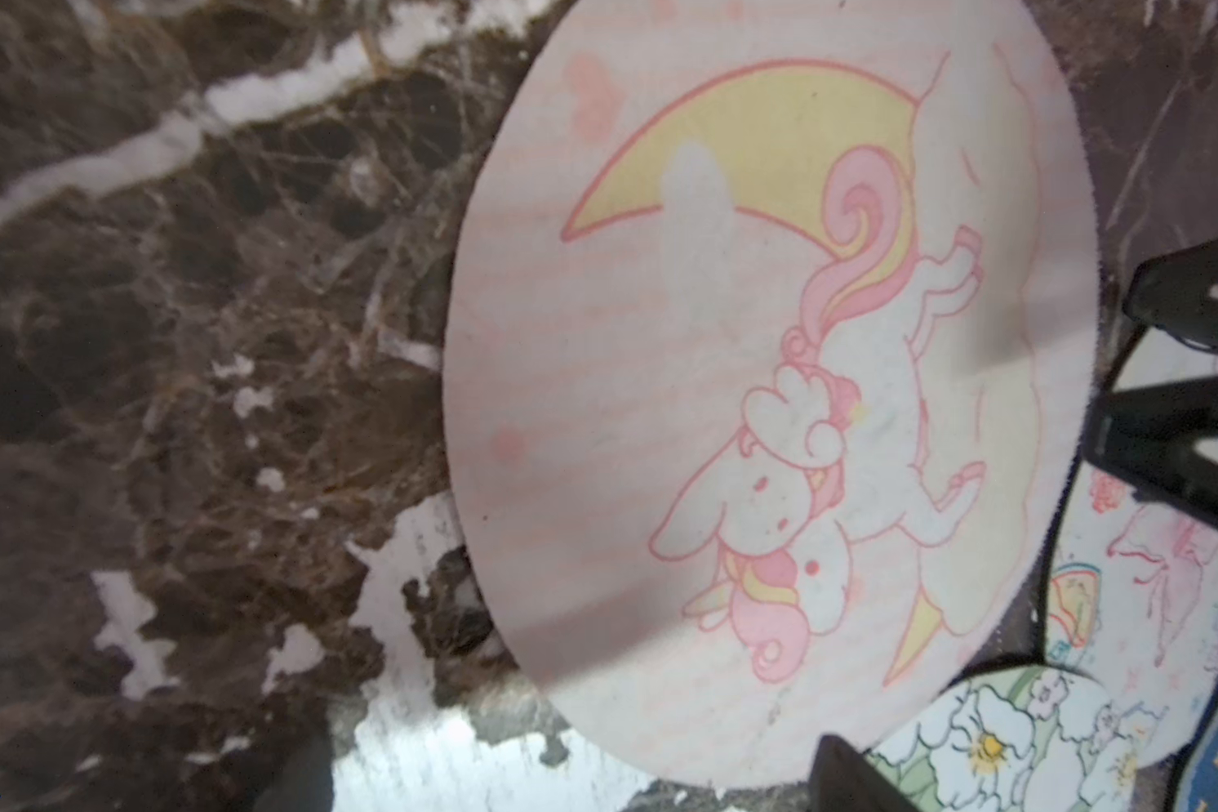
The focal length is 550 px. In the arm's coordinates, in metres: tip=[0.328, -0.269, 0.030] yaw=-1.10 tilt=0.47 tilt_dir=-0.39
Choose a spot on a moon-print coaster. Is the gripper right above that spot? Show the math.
Moon-print coaster: at (734, 303)
Going straight down, the gripper lands at: (536, 700)
Error right in the image: about 0.043 m
Error up in the image: about 0.075 m
Image right, in the arm's axes = (cos(yaw), sin(yaw)) = (cos(-1.10), sin(-1.10)) = (0.454, -0.891)
Image up, in the arm's axes = (-sin(yaw), cos(yaw)) = (0.891, 0.454)
Move = error right * image right + error up * image up = 0.043 * (0.454, -0.891) + 0.075 * (0.891, 0.454) = (0.086, -0.004) m
Target = tip + move = (0.328, -0.269) + (0.086, -0.004) = (0.414, -0.273) m
Length of the move = sqrt(0.086^2 + (-0.004)^2) = 0.086 m
Lined up (within 0.02 m)? 0.086 >= 0.02, so no
